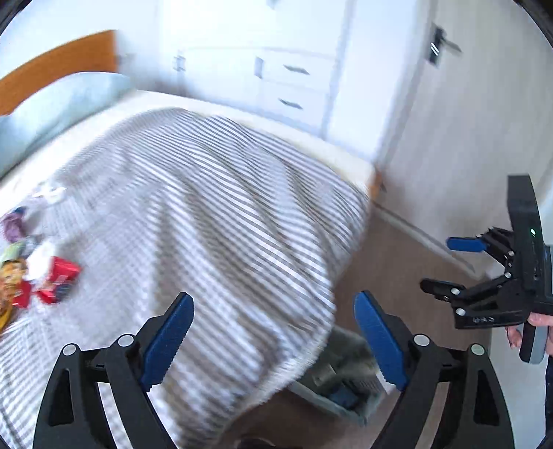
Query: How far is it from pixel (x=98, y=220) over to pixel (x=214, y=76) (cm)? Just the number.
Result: 137.3
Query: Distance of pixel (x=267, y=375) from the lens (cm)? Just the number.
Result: 24.4
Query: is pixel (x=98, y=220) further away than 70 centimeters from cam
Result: No
